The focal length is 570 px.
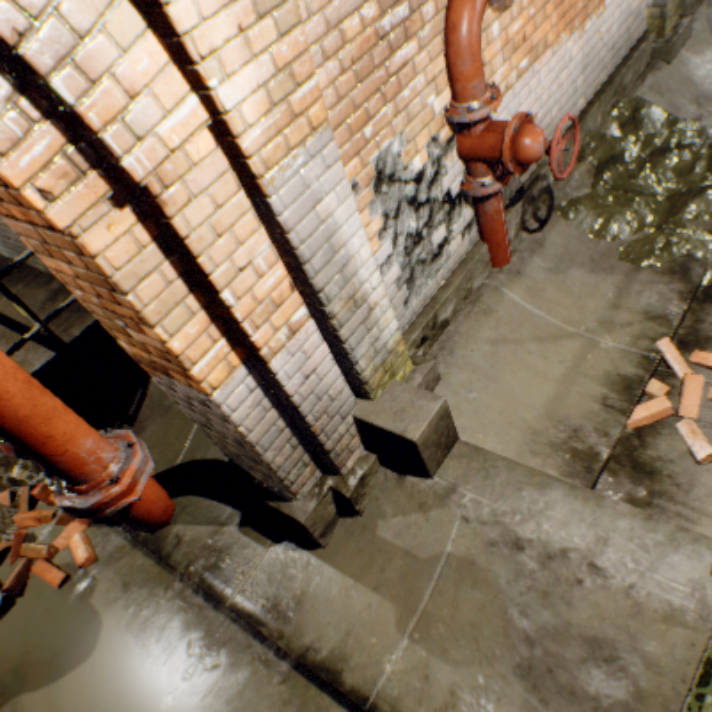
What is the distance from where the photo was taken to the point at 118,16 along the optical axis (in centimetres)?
207

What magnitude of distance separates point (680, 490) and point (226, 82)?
3.18 m

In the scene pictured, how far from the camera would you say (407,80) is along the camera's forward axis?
3.37 metres

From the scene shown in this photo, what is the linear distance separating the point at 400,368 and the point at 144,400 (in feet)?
9.09

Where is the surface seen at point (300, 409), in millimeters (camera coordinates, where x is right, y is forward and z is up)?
(-293, 3210, -316)

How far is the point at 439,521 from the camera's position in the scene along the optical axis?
342cm

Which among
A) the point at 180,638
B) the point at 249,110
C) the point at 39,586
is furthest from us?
the point at 39,586

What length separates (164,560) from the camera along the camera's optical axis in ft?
14.6

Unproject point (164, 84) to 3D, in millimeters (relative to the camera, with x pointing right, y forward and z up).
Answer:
(-658, 2222, 937)

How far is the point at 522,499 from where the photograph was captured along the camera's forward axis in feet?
10.6

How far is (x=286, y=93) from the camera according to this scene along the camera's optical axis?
251 cm

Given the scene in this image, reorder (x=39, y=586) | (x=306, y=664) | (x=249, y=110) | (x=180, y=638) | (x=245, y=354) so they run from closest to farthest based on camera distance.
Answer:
(x=249, y=110) < (x=245, y=354) < (x=306, y=664) < (x=180, y=638) < (x=39, y=586)

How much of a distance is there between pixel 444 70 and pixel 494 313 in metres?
1.60

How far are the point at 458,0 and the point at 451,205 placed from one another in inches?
44.6

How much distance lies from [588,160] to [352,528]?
12.3 ft

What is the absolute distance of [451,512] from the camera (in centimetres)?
338

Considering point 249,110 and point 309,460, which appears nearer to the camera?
point 249,110

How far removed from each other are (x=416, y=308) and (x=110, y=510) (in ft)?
7.82

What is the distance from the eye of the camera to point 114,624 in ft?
13.7

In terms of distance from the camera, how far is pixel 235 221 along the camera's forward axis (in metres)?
2.61

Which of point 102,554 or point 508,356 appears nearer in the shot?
point 508,356

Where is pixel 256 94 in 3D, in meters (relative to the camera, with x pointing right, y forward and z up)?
(-0.37, 2.40, 0.99)
